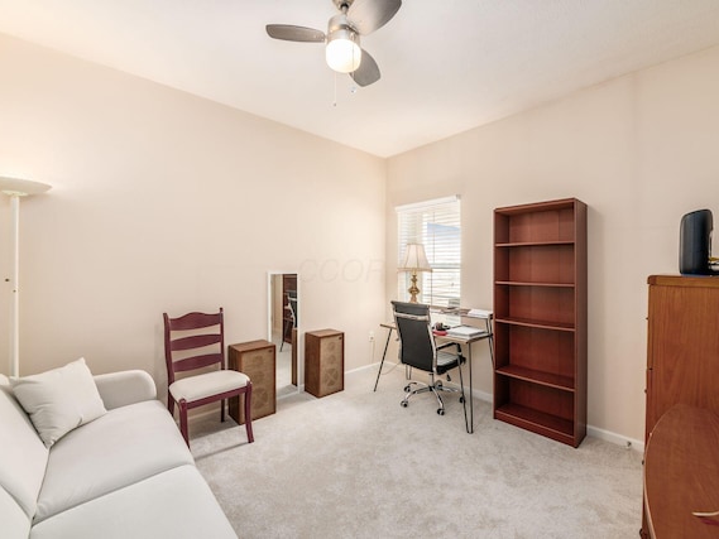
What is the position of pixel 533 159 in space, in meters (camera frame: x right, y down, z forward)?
(1.59, -1.00, 2.84)

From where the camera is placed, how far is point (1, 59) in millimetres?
2168

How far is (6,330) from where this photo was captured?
85.8 inches

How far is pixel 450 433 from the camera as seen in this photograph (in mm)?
2557

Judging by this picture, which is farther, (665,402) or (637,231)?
(637,231)

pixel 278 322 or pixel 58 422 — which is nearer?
pixel 58 422

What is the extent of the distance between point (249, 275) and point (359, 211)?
1581 millimetres

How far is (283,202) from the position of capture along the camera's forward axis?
340 centimetres

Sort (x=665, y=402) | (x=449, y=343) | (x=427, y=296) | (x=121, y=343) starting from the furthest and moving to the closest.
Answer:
(x=427, y=296), (x=449, y=343), (x=121, y=343), (x=665, y=402)

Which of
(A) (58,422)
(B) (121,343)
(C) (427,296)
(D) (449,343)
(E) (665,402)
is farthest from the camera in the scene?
(C) (427,296)

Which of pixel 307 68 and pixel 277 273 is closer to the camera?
pixel 307 68

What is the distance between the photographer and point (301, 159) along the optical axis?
351 centimetres

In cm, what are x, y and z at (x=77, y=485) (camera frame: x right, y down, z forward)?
(-117, 90, 141)

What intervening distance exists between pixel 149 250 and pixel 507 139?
330 centimetres

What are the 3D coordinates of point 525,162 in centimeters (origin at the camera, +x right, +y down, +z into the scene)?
(154, -99, 289)

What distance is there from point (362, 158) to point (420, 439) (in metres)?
3.19

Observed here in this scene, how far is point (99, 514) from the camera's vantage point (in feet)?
4.07

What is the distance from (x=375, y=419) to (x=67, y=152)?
3.08 metres

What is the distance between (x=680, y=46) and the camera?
1.97 meters

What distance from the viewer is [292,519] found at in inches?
68.6

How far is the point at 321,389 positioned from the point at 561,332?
2.29 meters

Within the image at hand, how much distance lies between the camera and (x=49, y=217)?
2.31 meters

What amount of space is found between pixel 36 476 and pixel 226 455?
1108mm
